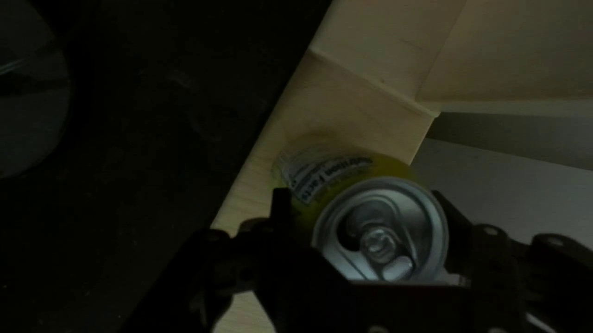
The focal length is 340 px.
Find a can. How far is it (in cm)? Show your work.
Location: (369, 216)
Edges: (292, 194), (447, 241)
Size in the image = sqrt((447 - 292)^2 + (241 - 194)^2) = 162 px
Physical size ≈ 6.4 cm
Distance from the camera = focal length * physical size / size in the image = 340 * 6.4 / 162 = 13.4 cm
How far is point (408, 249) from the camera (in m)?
0.13
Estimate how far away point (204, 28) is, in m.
0.20
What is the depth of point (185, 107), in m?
0.21
